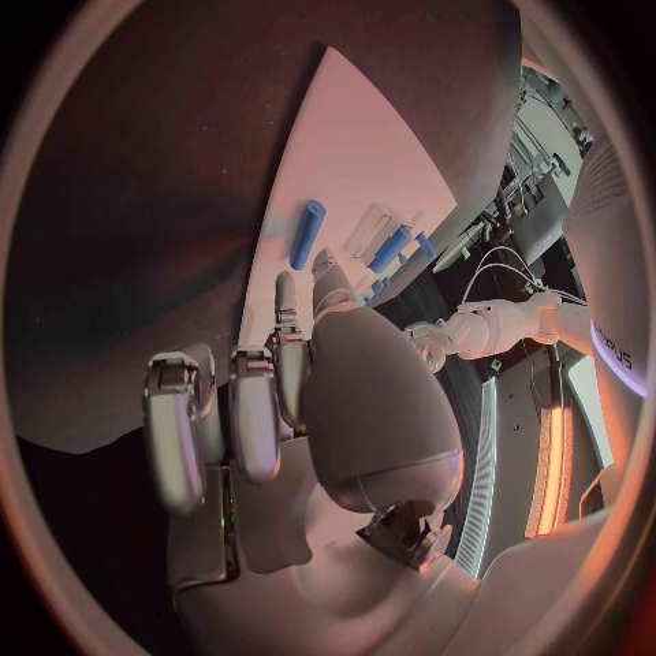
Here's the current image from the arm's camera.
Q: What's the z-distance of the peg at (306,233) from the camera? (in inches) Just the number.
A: 4.9
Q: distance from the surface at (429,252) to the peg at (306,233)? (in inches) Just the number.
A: 9.8
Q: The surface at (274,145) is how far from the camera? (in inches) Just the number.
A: 3.0
